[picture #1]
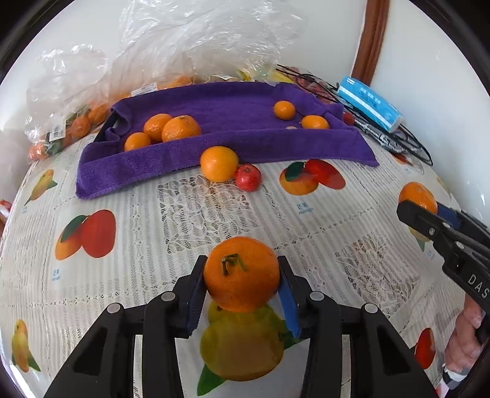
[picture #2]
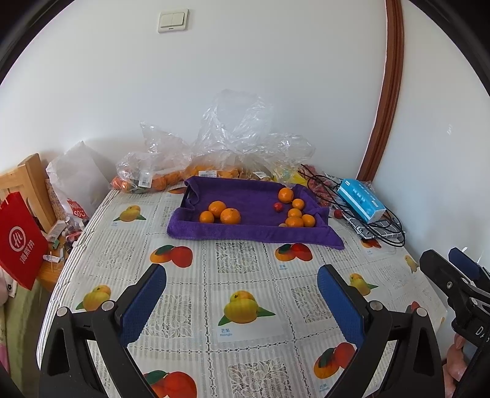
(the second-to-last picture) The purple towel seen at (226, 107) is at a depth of 28.0 centimetres.
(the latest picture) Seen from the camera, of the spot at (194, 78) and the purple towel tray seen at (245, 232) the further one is the spot at (194, 78).
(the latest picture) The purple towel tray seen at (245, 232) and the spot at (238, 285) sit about 11.3 centimetres from each other.
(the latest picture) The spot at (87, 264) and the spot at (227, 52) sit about 65.0 centimetres from each other.
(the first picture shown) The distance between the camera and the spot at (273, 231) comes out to 14.9 centimetres.
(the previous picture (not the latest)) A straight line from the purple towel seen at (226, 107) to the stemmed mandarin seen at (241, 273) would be 28.2 centimetres long.
